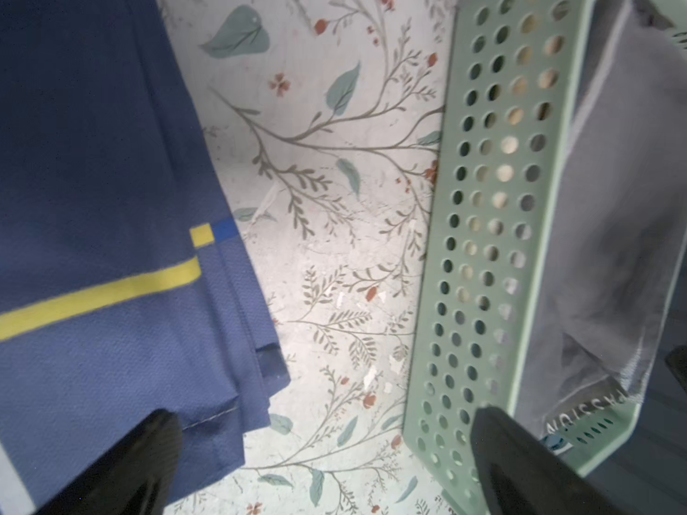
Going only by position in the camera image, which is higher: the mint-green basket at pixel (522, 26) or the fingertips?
The mint-green basket at pixel (522, 26)
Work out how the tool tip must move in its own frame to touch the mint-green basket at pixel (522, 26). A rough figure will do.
0.11 metres right, 0.11 metres up and 0.14 metres forward
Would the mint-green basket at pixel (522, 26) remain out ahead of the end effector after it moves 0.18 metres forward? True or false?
False
